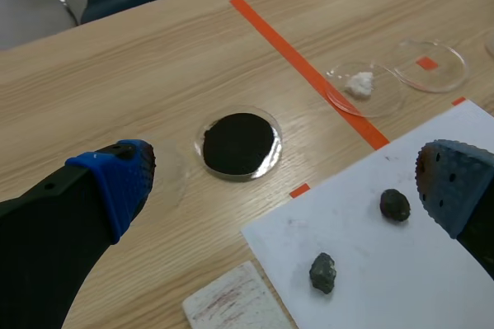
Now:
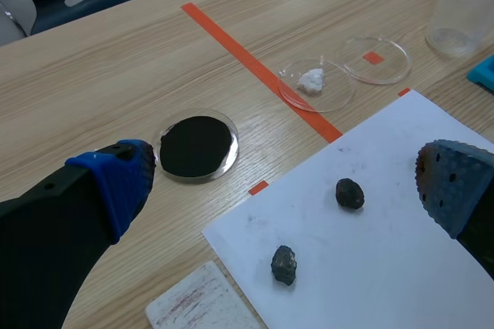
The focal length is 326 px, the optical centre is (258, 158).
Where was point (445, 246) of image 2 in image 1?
out of view
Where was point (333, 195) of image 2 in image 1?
[377, 204]
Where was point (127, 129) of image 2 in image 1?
[172, 121]
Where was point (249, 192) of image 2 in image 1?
[290, 194]
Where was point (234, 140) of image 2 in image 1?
[277, 140]
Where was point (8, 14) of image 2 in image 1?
[62, 1]
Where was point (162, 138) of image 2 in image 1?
[206, 133]
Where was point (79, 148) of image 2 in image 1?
[125, 137]
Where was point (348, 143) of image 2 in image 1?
[395, 152]
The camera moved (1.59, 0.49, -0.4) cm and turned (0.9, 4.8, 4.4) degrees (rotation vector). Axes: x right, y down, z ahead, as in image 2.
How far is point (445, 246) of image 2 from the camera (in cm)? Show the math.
In image 1: out of view, so can't triangulate
Depth by eye: about 27.8 cm
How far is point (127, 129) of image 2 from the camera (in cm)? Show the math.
In image 1: (172, 121)
Lens distortion: small
Without the rotation = (172, 121) rotated by (-0.9, -4.8, -4.4) degrees = (140, 133)
Disparity in x = 140 - 127 = 13 px
Pixels from centre = 140 - 258 = -118 px
Depth = (focal length * move right - pixels from centre * move ahead) / disparity = (326 * 1.59 - (-118) * (-0.4)) / 13 = (518.34 - 47.2) / 13 = 471.14 / 13 = 36.2 cm
